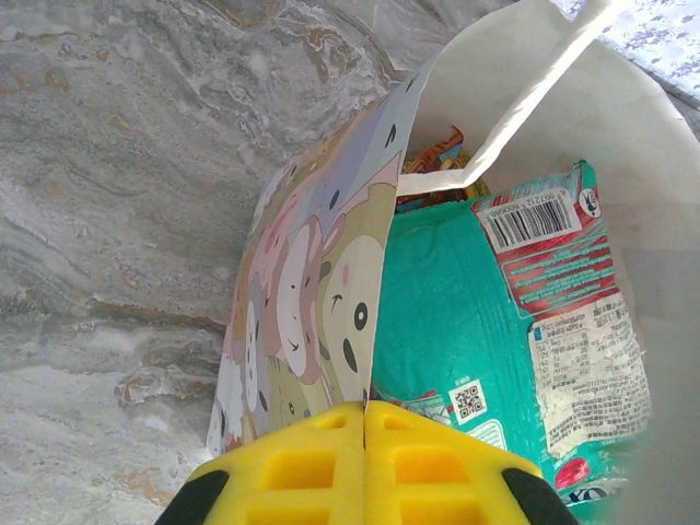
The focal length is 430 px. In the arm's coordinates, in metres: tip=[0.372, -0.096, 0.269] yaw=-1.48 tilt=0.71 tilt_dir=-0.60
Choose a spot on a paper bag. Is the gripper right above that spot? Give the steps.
Paper bag: at (300, 334)
Going straight down, the gripper lands at: (301, 392)
Gap right in the image ≈ 0.005 m
Gap up in the image ≈ 0.016 m
Image right, in the arm's axes = (cos(yaw), sin(yaw)) = (cos(-1.48), sin(-1.48)) = (0.091, -0.996)
Image up, in the arm's axes = (-sin(yaw), cos(yaw)) = (0.996, 0.091)
Move = gap right * image right + gap up * image up = 0.005 * (0.091, -0.996) + 0.016 * (0.996, 0.091) = (0.016, -0.004) m
Goal = tip + move = (0.372, -0.096) + (0.016, -0.004) = (0.388, -0.100) m
Distance to move = sqrt(0.016^2 + (-0.004)^2) = 0.016 m
Lined up (within 0.02 m)? 0.016 < 0.02, so yes
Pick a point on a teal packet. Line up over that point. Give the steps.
Teal packet: at (506, 343)
Going straight down, the gripper lands at: (301, 392)
Gap right in the image ≈ 0.071 m
Gap up in the image ≈ 0.012 m
Image right, in the arm's axes = (cos(yaw), sin(yaw)) = (cos(-1.48), sin(-1.48)) = (0.091, -0.996)
Image up, in the arm's axes = (-sin(yaw), cos(yaw)) = (0.996, 0.091)
Move = gap right * image right + gap up * image up = 0.071 * (0.091, -0.996) + 0.012 * (0.996, 0.091) = (0.018, -0.070) m
Goal = tip + move = (0.372, -0.096) + (0.018, -0.070) = (0.390, -0.166) m
Distance to move = sqrt(0.018^2 + (-0.070)^2) = 0.072 m
Lined up to begin with (within 0.02 m)? 0.072 >= 0.02, so no
